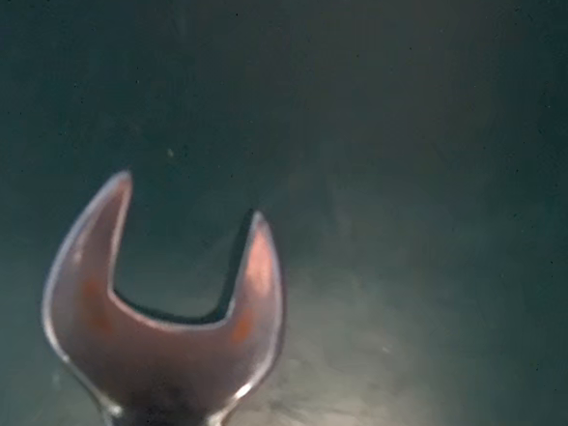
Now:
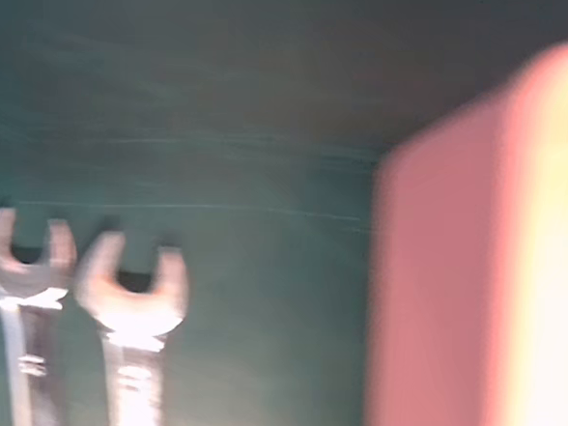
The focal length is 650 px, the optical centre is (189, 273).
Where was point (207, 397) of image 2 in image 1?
[388, 245]
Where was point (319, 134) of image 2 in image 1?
out of view
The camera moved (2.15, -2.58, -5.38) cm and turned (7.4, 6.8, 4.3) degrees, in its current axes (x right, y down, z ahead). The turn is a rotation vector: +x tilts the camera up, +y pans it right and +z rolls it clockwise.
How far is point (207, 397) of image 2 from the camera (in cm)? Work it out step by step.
Match in image 1: (388, 245)
Lens distortion: small, but non-square pixels can throw off triangulation
Depth by eye ≈ 19.9 cm
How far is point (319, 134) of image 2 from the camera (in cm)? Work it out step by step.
Match in image 1: out of view, so can't triangulate
Depth by eye ≈ 18.8 cm
